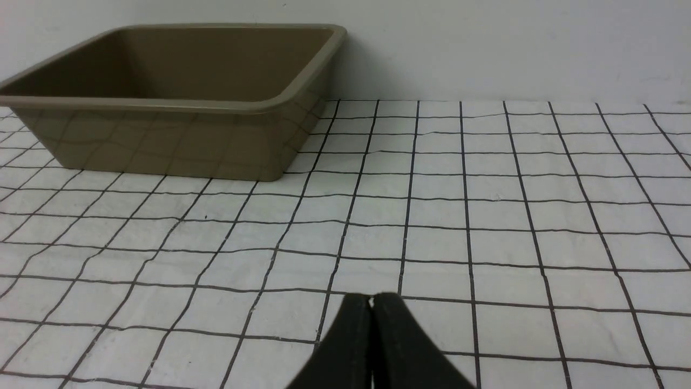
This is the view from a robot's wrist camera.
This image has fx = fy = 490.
| distance to the spot at (x=285, y=127) minus distance to the spot at (x=38, y=322) (cm) | 9.7 |
| line length the spot at (x=493, y=346) to the spot at (x=285, y=127) (cm) | 25.5 |
| Euclidean the spot at (x=35, y=315)–the spot at (x=320, y=28) (cm) | 38.1 |
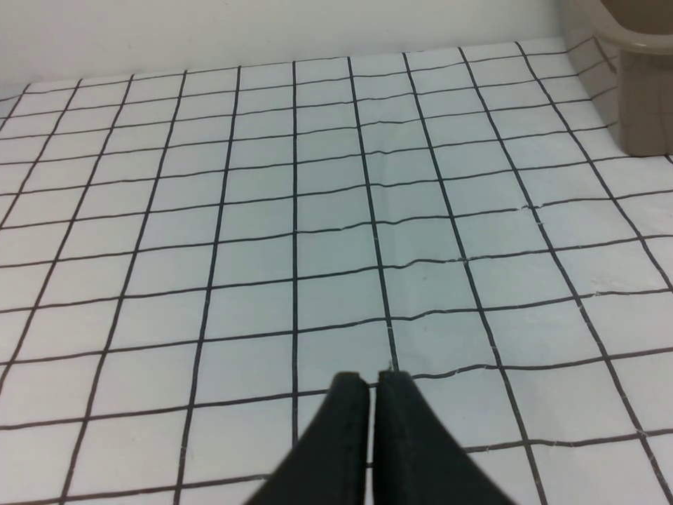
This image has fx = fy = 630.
| distance to the spot at (x=592, y=158) minus distance to the spot at (x=163, y=432) (cm) | 14.2 |
| line length the spot at (x=526, y=208) to the spot at (x=163, y=432) (cm) | 27.2 |
| Euclidean the spot at (x=592, y=158)–the spot at (x=642, y=245) (cm) | 10.1 |
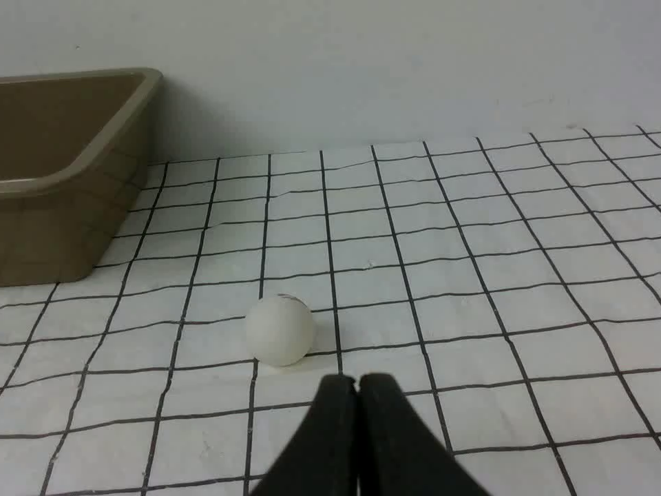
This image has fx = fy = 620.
| distance to the spot at (x=98, y=187) minus distance to the spot at (x=366, y=322) (cm) | 6.0 |
| line length the spot at (x=635, y=431) to the spot at (x=605, y=98) (cm) | 36.3 |
| Euclidean the spot at (x=628, y=242)–the spot at (x=504, y=312) (cm) | 11.7 |
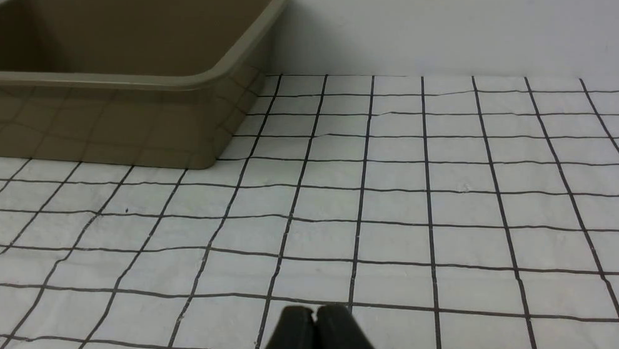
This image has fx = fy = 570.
| distance to the spot at (x=266, y=247) minus distance to the spot at (x=303, y=341) (cm) | 28.1 |
| line length the spot at (x=258, y=31) to the spot at (x=303, y=341) (cm) | 39.0 |
| Euclidean the spot at (x=266, y=247)–the spot at (x=33, y=49) (cm) | 39.0 |
